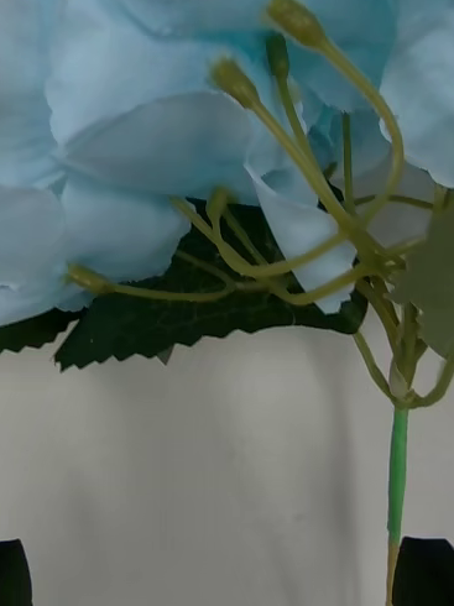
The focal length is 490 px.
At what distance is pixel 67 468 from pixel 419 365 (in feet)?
0.42

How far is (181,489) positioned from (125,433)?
0.091 ft

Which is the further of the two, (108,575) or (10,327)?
(108,575)

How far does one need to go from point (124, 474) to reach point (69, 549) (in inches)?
1.70

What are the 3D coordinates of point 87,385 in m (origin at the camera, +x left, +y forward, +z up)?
(0.050, 0.172, -0.030)

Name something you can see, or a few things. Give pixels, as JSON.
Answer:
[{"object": "petals", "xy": [157, 103]}]

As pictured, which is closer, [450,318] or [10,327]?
[450,318]

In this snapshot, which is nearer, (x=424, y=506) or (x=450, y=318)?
(x=450, y=318)

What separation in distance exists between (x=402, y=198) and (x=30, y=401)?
0.14 metres

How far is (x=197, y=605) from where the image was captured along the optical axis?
176mm

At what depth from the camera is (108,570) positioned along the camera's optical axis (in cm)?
18.2

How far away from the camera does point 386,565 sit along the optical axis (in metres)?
0.16

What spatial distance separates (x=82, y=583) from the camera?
0.18 metres

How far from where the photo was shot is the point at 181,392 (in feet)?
0.54

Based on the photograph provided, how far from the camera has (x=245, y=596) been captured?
0.561ft

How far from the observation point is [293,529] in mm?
163

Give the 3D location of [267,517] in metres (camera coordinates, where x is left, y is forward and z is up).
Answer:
(-0.014, 0.165, -0.073)

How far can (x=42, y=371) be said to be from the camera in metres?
0.17
